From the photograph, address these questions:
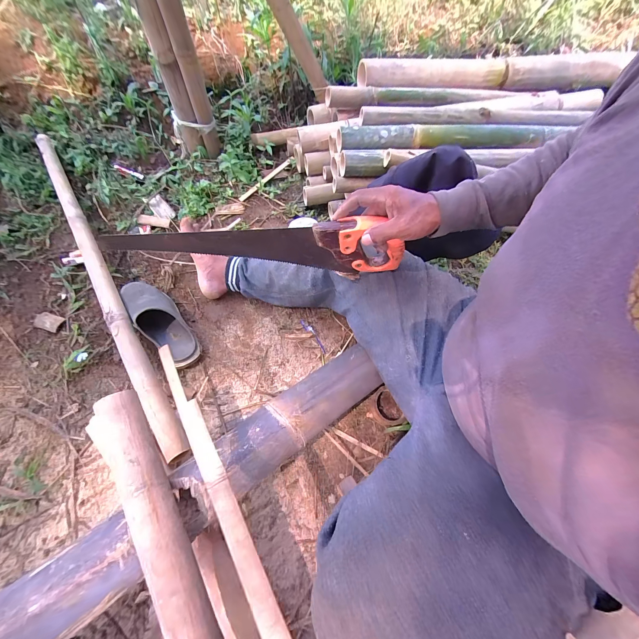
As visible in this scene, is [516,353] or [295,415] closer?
[516,353]

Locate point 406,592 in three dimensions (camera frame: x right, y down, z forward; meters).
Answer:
(0.059, 0.186, 0.188)

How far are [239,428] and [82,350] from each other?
50.5 cm

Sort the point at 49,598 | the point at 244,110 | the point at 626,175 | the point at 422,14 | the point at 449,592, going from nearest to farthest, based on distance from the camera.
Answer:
the point at 626,175, the point at 449,592, the point at 49,598, the point at 244,110, the point at 422,14

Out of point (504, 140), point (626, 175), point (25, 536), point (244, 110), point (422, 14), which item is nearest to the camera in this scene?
point (626, 175)

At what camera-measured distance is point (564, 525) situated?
0.589ft

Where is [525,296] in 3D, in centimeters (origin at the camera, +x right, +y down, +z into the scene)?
(16.6, -1.8, 22.2)

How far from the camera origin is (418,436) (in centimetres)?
34.5

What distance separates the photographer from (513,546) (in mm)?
229

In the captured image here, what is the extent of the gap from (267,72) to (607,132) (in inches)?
41.97

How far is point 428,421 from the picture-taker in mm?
368

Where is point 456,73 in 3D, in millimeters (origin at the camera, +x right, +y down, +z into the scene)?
(438, -787, 885)

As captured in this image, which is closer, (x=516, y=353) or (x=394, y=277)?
(x=516, y=353)

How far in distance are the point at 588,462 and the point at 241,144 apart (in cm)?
108.2

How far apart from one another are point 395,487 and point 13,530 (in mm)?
763

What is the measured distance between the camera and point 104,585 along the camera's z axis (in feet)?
1.150

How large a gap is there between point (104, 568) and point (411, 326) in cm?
54.0

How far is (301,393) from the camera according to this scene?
498mm

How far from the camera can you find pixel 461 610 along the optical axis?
0.188m

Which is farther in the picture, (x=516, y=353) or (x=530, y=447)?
(x=516, y=353)

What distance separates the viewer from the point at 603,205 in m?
0.174

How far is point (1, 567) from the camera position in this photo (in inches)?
20.18

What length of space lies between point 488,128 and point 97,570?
1.206 meters
